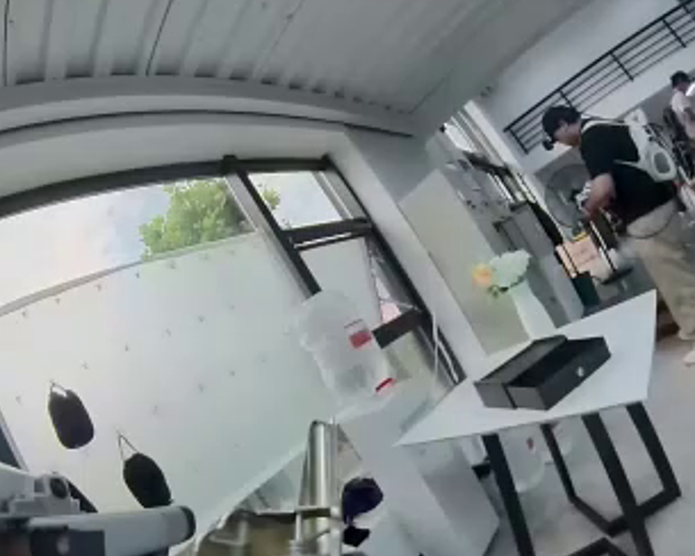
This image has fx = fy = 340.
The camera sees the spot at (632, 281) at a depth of 3.293 metres.
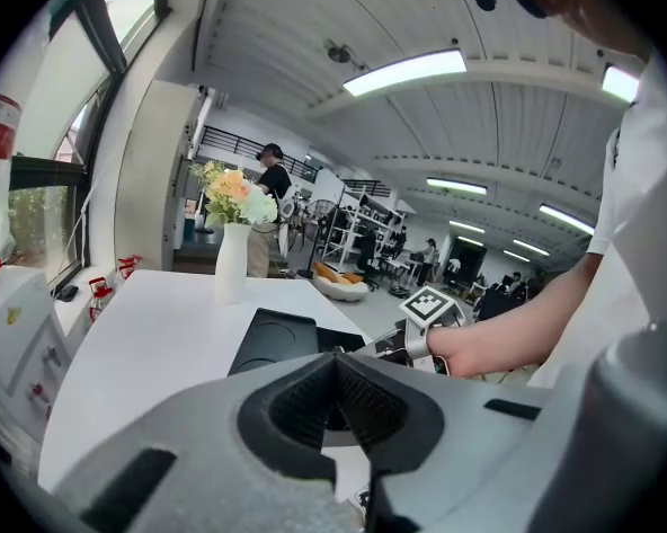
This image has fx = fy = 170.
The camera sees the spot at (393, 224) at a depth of 4.560 metres.
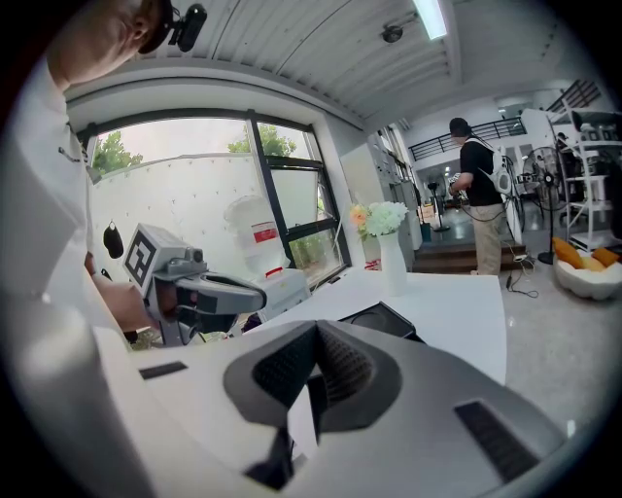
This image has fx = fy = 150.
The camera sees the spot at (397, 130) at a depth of 4.954 metres.
